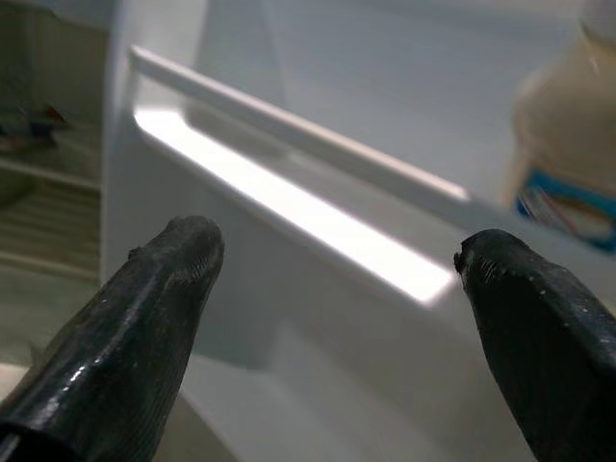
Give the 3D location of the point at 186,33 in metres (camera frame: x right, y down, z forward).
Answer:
(-0.085, -0.138, 0.271)

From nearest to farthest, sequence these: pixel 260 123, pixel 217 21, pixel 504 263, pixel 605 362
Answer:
pixel 605 362 → pixel 504 263 → pixel 260 123 → pixel 217 21

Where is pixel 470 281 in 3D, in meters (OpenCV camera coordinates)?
(0.041, 0.013, 0.095)

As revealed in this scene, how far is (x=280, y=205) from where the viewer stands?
0.633ft

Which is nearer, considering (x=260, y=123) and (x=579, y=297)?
(x=579, y=297)

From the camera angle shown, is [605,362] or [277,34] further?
[277,34]

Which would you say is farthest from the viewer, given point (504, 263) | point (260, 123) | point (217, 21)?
point (217, 21)

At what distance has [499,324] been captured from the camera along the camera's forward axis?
81 millimetres

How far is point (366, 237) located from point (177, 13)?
211mm

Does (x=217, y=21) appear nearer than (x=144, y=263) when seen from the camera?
No

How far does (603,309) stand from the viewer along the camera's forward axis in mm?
63

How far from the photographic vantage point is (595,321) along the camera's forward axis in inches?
2.36

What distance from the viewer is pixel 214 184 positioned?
217 mm

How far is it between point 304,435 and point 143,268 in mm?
282

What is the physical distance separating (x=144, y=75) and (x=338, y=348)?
22.4 centimetres

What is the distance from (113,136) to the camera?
10.63 inches

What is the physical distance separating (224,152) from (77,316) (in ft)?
0.593

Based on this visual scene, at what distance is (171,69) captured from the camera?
0.232m

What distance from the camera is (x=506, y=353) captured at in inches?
3.05

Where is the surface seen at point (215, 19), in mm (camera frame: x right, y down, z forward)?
(-64, -147, 269)

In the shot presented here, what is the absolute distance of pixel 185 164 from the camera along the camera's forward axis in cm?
23.3

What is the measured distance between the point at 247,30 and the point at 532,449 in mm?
273

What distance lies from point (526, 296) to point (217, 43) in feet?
0.889
